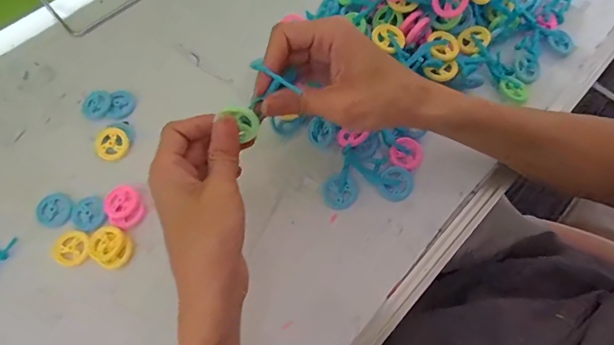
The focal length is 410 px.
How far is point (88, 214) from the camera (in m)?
0.345
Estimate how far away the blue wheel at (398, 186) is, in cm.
35.6
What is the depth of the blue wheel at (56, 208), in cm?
35.0
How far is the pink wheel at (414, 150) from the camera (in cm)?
36.0
